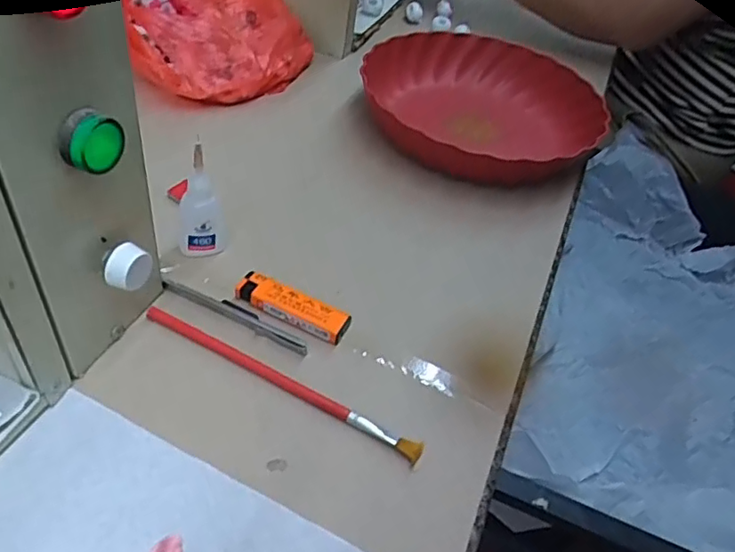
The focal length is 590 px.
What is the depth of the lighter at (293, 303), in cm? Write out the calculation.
Opposite edges: (239, 281), (345, 331)
Physical size across the view ≈ 8.1 cm
Size in pixels = √((345 - 239)² + (331 - 281)²) = 117 px
Distance = focal length × physical size / size in pixels = 590 × 8.1 / 117 = 40.8 cm
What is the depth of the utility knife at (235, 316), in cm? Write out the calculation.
Opposite edges: (164, 280), (307, 349)
Physical size across the view ≈ 10.7 cm
Size in pixels = √((307 - 164)² + (349 - 280)²) = 159 px
Distance = focal length × physical size / size in pixels = 590 × 10.7 / 159 = 39.7 cm
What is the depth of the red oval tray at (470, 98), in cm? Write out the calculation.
Opposite edges: (360, 68), (609, 130)
Physical size across the view ≈ 25.9 cm
Size in pixels = √((609 - 360)² + (130 - 68)²) = 257 px
Distance = focal length × physical size / size in pixels = 590 × 25.9 / 257 = 59.5 cm
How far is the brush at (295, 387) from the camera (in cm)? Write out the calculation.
Opposite edges: (152, 307), (420, 456)
Physical size across the view ≈ 19.1 cm
Size in pixels = √((420 - 152)² + (456 - 307)²) = 307 px
Distance = focal length × physical size / size in pixels = 590 × 19.1 / 307 = 36.7 cm
